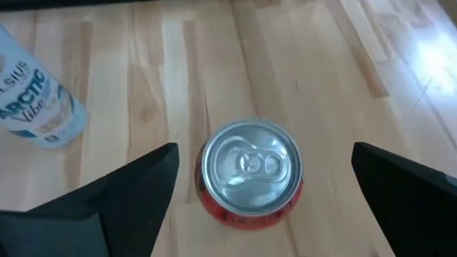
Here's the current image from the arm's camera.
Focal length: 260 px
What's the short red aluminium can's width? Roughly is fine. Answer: about 6 centimetres
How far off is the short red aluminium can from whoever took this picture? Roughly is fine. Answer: about 14 centimetres
